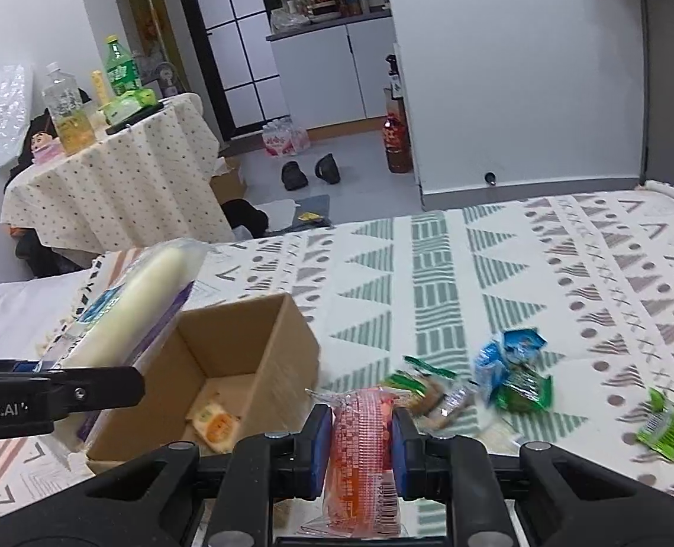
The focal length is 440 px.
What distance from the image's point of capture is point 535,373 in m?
0.363

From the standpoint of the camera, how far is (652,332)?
38.8 cm

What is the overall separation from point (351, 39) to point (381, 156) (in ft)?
2.782

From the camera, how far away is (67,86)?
801 millimetres

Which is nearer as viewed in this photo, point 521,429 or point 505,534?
point 505,534

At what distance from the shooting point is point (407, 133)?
1.969 metres

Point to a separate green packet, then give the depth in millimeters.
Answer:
[660, 431], 277 millimeters

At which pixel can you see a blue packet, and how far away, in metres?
(511,354), 0.400 metres

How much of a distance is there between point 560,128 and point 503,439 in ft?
4.918

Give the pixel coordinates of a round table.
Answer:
(124,185)

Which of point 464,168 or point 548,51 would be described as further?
point 464,168

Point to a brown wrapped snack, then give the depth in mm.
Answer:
(429, 392), 397 mm

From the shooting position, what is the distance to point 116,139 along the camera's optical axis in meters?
0.867

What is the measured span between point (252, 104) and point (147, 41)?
1046 millimetres

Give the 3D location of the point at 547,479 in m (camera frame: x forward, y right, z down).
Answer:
(0.069, 0.039, 0.038)

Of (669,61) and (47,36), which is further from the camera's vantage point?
(47,36)

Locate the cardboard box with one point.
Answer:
(254,350)

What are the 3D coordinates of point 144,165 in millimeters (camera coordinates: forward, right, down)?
(923, -441, -252)

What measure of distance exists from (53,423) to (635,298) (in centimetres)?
55.2

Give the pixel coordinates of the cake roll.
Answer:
[142,298]

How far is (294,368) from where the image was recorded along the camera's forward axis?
0.392 m

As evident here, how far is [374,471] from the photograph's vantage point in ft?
0.375

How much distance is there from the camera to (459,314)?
503 millimetres
